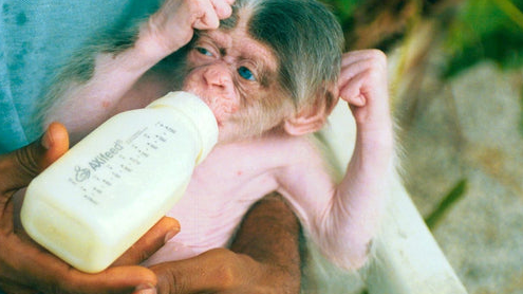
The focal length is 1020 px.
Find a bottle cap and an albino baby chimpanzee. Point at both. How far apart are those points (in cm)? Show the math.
Bottle cap: at (193, 116), depth ≈ 62.9 cm
Albino baby chimpanzee: at (256, 138), depth ≈ 69.0 cm
Gap across the image ≈ 4.5 cm
Depth gap = 69.0 - 62.9 = 6.1 cm
Total distance = √(gap across the image² + depth gap²) = √(4.5² + 6.1²) = 7.6 cm
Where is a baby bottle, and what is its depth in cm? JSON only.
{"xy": [117, 180], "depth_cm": 61.3}
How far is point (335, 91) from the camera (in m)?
0.692
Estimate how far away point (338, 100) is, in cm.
69.3
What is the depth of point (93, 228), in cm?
59.7
